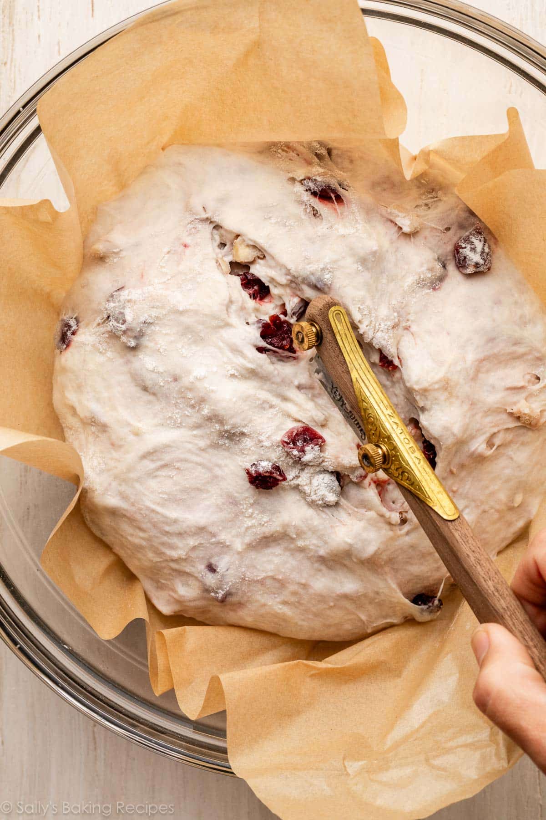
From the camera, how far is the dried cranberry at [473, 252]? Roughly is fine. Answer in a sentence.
The estimated depth of the dried cranberry at [473, 252] from the camera is 35 centimeters.
